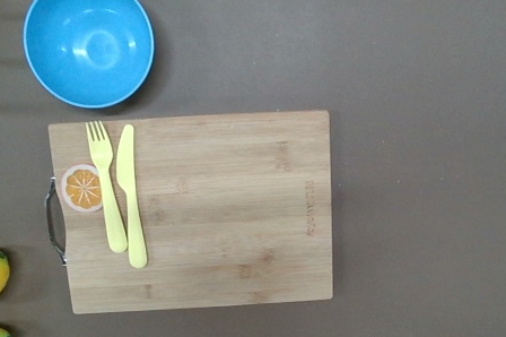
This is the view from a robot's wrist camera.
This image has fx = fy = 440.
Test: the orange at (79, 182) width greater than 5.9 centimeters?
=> nope
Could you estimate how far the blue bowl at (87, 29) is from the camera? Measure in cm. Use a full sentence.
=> The blue bowl at (87, 29) appears at a camera distance of 48.8 centimeters.
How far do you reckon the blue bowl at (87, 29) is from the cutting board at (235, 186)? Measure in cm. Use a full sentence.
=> The cutting board at (235, 186) lies at a distance from the blue bowl at (87, 29) of about 24.3 centimeters.
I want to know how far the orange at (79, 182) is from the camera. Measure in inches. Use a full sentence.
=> The range from the camera to the orange at (79, 182) is 20.3 inches.
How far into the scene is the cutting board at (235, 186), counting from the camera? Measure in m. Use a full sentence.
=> The distance between the lens and the cutting board at (235, 186) is 0.528 meters.
